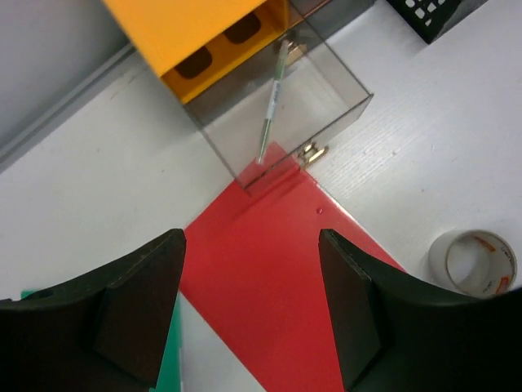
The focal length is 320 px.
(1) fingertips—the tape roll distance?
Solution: 40.0 cm
